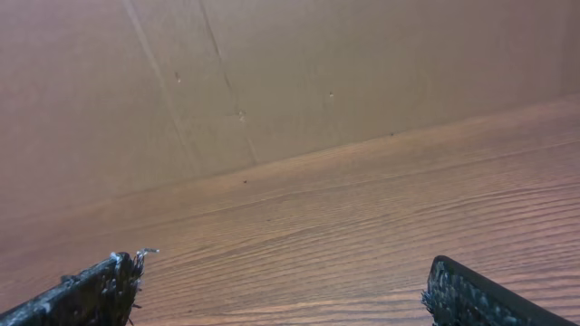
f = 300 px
Input: Who is nearer to the camera, pixel 123,153 or pixel 254,231?
(A) pixel 123,153 (B) pixel 254,231
Output: B
Input: Report the depth value at pixel 433,111.
(A) 0.894 m (B) 0.245 m (C) 0.377 m (D) 0.580 m
Output: D
Input: Tell me how far into the scene pixel 539,102 sits, measured from the camera.
(A) 0.168 m (B) 0.547 m (C) 0.303 m
Output: B
